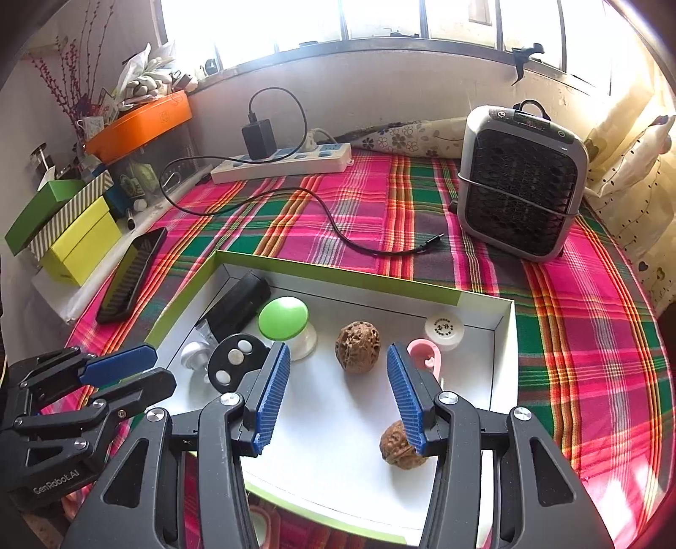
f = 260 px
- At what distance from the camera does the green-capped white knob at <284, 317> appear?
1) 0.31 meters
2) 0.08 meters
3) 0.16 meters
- 3
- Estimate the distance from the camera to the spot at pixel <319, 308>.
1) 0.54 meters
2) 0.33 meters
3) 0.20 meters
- 3
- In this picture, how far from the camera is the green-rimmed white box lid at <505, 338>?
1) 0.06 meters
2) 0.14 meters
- 2
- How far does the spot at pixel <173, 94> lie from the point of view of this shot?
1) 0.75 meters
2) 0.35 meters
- 2
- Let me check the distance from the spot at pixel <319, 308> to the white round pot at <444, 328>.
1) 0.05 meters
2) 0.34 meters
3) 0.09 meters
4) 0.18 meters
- 3
